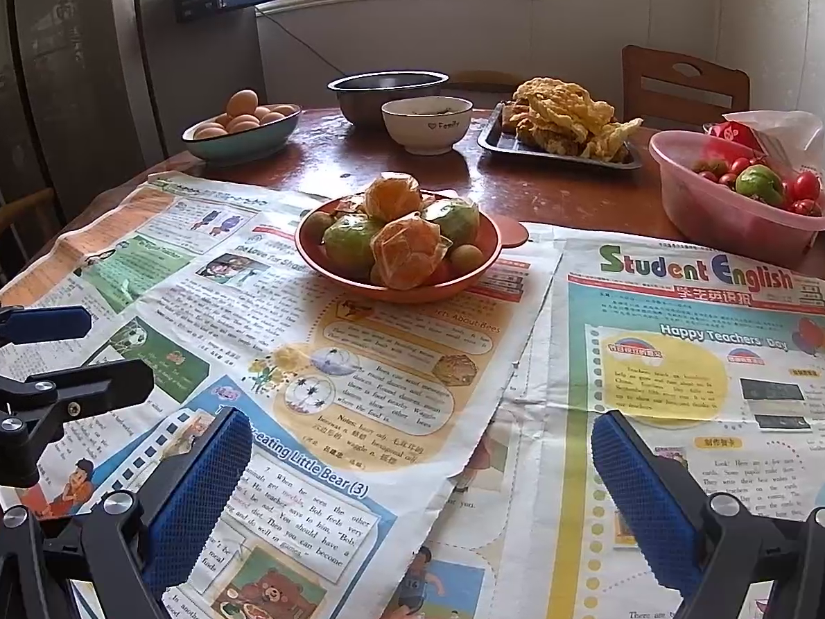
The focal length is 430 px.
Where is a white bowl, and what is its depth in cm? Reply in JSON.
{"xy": [423, 125], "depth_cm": 46.3}
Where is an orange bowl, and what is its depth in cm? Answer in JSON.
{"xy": [489, 238], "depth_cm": 30.5}
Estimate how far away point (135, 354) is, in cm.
24.4
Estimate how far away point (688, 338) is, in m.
0.239
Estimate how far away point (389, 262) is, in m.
0.234
